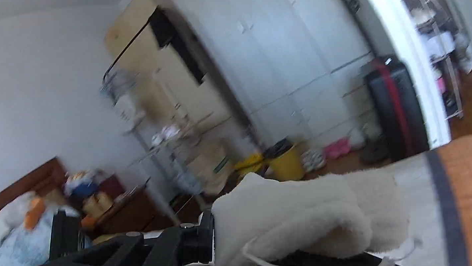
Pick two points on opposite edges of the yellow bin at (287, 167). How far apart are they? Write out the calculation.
Actual size ≈ 20.6 cm
Edge pixels: (272, 171), (301, 160)
Size in pixels = √((301 − 272)² + (171 − 160)²) = 31 px
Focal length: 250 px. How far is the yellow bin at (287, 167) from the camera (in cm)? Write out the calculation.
Distance from the camera = focal length × actual size / size in pixels = 250 × 20.6 / 31 = 166.1 cm
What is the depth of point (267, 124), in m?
1.838
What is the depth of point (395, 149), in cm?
85.9
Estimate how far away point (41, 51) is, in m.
1.684
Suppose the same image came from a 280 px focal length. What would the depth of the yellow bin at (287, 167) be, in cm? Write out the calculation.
Distance from the camera = focal length × actual size / size in pixels = 280 × 20.6 / 31 = 186.1 cm
